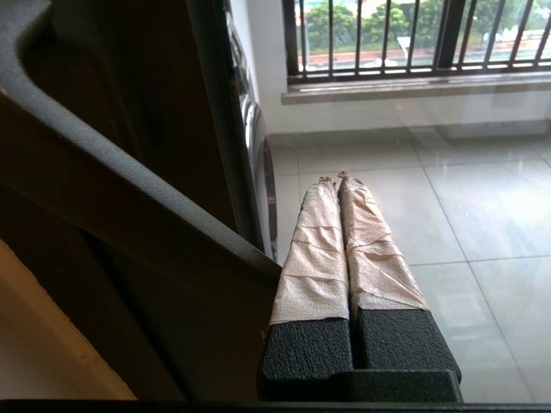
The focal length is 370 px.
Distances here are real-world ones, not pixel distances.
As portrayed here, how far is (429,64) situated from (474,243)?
91.7 cm

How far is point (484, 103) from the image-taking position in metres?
1.71

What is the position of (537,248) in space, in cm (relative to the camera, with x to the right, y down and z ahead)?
(100.8, 16.2, 135.0)

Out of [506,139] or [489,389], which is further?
[506,139]

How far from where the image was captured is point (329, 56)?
69.19 inches

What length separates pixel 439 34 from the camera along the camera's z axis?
1666mm

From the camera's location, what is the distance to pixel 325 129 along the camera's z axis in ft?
5.99

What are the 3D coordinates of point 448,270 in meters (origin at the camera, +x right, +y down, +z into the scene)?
(0.631, 0.234, 1.308)

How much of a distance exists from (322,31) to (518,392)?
5.106 feet

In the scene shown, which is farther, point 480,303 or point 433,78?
point 433,78

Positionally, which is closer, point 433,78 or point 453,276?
point 453,276

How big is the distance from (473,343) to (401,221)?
21.78 inches

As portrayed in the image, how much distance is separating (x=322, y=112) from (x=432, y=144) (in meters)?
0.60

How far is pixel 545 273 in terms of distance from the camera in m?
1.26

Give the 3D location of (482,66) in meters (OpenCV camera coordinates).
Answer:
(1.013, -0.687, 1.755)

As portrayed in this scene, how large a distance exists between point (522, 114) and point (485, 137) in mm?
194

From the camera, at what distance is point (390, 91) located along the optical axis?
168.7cm

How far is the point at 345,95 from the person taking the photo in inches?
67.15

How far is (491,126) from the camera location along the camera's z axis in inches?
70.53

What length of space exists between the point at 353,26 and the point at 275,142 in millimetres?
639

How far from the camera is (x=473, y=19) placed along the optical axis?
1.63m
